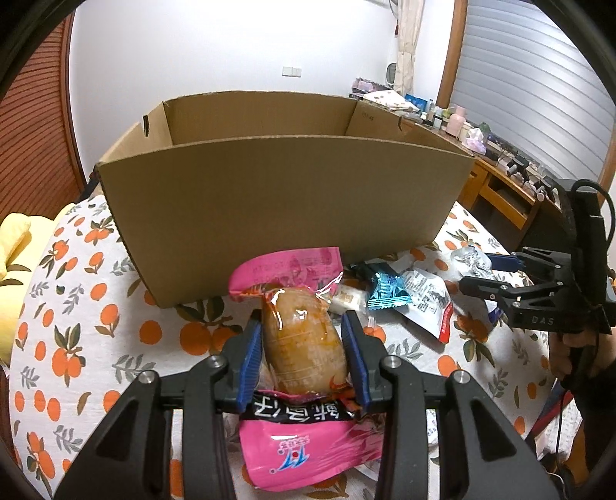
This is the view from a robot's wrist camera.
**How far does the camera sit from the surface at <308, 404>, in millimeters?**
88 millimeters

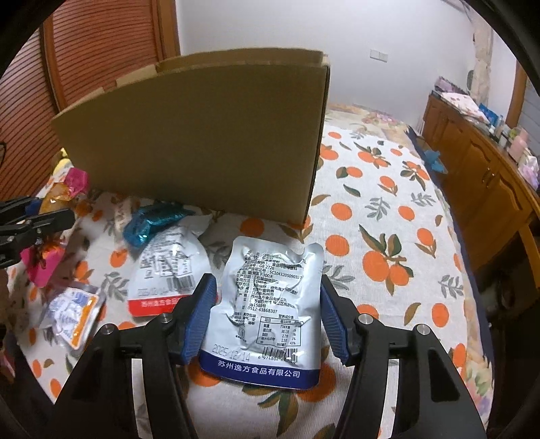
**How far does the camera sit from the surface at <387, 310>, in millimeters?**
118 millimeters

